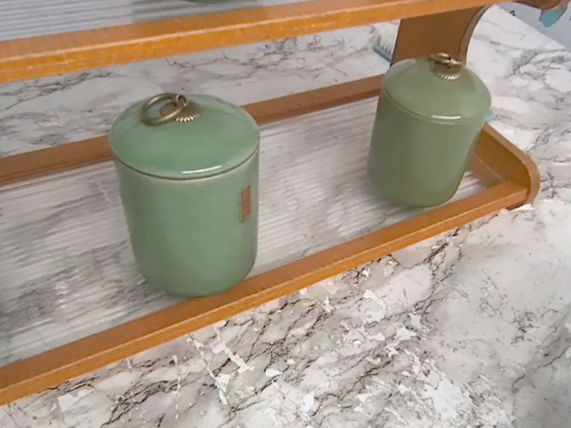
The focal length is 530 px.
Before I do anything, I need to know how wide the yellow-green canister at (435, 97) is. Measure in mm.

69 mm

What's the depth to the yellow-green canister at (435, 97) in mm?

349 mm

